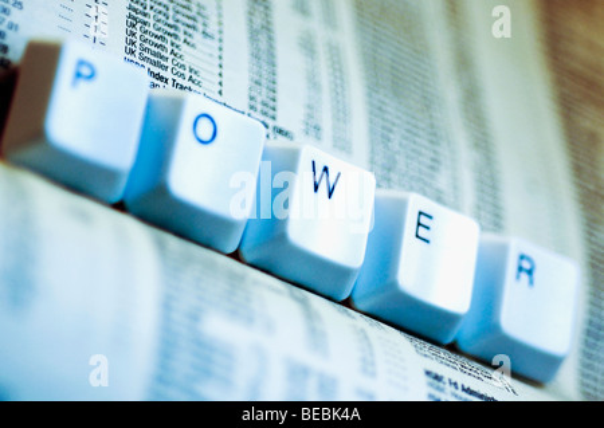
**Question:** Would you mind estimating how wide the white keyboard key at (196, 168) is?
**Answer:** 1.7 cm

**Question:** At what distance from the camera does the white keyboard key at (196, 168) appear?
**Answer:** 11.9 cm

